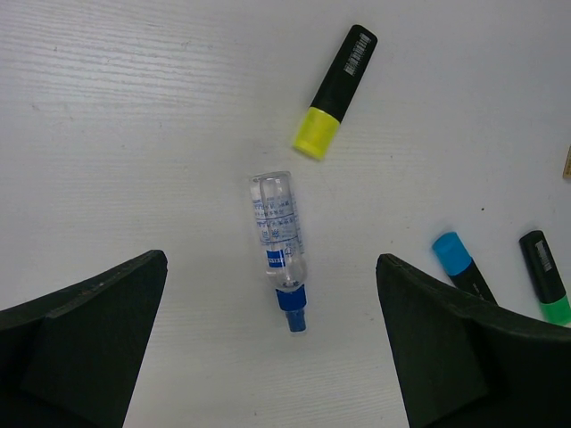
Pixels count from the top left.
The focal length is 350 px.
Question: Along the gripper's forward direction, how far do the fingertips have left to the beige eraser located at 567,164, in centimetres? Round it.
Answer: 18 cm

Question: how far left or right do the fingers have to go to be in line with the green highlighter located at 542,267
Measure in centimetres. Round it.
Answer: Right: 26 cm

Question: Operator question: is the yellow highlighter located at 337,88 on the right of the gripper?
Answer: Yes

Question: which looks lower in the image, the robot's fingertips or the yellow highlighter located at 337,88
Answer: The robot's fingertips

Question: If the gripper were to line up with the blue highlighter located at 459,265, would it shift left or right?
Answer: Right

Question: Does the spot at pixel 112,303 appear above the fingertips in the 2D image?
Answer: No

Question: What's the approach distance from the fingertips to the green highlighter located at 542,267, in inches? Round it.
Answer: 4 in

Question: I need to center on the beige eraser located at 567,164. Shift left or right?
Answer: Right

